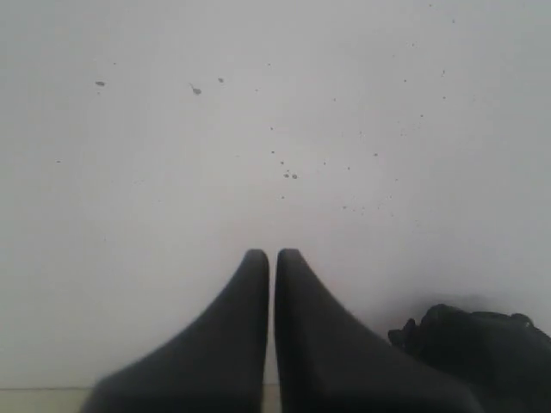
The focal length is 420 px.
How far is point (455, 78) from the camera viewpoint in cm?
42.8

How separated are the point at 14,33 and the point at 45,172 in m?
0.14

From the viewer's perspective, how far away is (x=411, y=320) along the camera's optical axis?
1.834ft

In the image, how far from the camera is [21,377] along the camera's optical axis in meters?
0.56

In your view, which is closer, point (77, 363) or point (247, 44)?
point (247, 44)

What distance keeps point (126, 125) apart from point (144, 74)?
5.6 cm

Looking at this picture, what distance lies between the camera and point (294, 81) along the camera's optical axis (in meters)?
0.42

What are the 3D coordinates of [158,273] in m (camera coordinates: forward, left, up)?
(0.510, 0.139, -0.103)

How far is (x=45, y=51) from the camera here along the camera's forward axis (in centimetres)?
40.3

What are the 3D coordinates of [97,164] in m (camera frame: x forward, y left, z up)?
(0.449, 0.186, 0.024)

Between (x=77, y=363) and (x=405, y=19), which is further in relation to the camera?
(x=77, y=363)

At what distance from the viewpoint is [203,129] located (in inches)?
17.29

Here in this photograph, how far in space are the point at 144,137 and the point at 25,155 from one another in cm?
12.4

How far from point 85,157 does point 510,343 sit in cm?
49.6

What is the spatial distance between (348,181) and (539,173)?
8.42 inches

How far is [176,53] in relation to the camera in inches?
16.03

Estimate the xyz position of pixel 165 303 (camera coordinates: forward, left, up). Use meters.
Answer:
(0.530, 0.136, -0.145)

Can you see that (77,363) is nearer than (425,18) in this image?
No

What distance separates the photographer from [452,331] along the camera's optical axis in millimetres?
504

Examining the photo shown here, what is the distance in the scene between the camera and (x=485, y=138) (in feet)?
1.50
